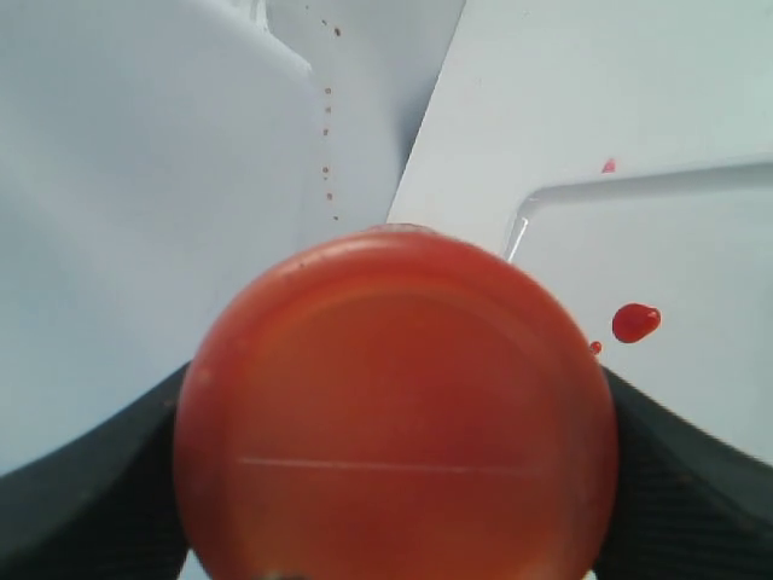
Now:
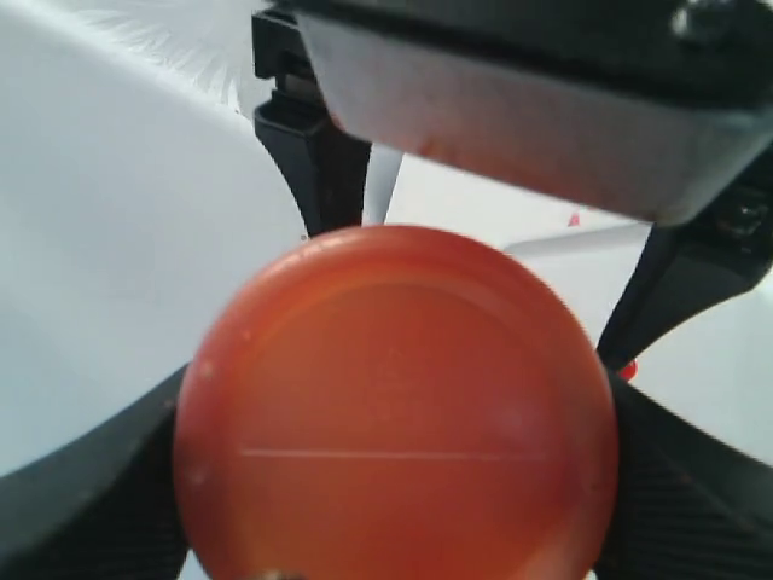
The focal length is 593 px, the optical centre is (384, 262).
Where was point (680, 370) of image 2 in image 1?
[706, 325]
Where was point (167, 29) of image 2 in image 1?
out of view
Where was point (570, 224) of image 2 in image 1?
[604, 170]
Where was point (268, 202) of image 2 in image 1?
[291, 130]
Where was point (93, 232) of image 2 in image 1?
[113, 146]
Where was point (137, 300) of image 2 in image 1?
[154, 219]
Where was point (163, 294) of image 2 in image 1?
[181, 215]
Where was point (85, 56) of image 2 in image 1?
out of view
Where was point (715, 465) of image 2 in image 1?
on the gripper
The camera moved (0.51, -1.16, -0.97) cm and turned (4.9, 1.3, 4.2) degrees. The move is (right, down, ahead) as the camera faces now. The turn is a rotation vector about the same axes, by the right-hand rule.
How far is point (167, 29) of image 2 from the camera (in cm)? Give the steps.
Same point in image 1: out of view, so can't triangulate
Estimated depth ≈ 56.9 cm
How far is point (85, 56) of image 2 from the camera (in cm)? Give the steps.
Same point in image 1: out of view, so can't triangulate
Estimated depth ≈ 51.9 cm
